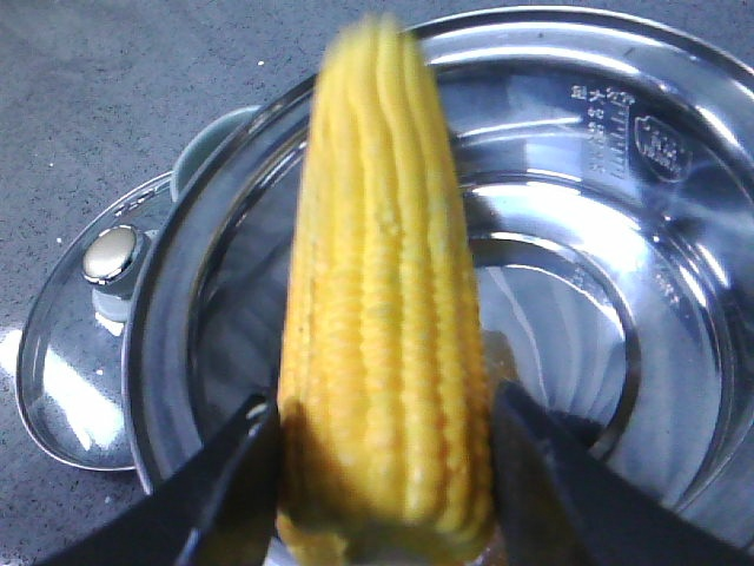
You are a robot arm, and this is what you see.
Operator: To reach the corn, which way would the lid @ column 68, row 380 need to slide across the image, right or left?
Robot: Right
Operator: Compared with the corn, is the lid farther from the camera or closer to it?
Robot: Farther
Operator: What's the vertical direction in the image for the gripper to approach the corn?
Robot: Up
